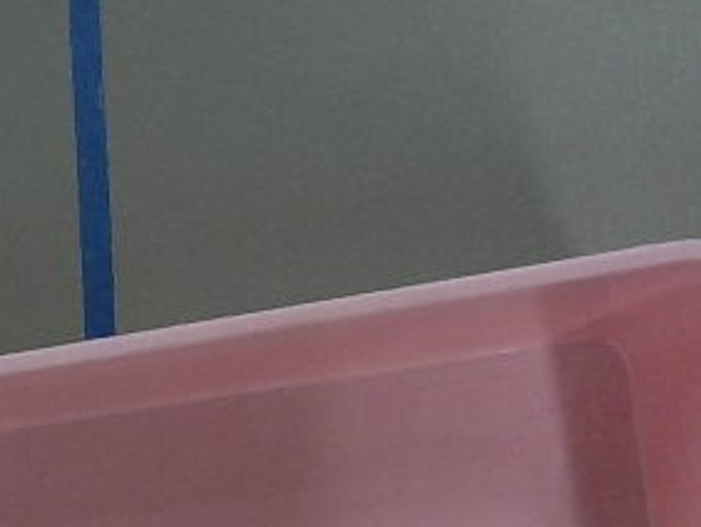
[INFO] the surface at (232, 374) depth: 30.4 centimetres
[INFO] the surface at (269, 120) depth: 35.3 centimetres
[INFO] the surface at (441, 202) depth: 34.7 centimetres
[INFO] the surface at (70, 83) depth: 35.9 centimetres
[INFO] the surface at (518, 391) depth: 33.5 centimetres
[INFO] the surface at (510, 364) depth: 33.6 centimetres
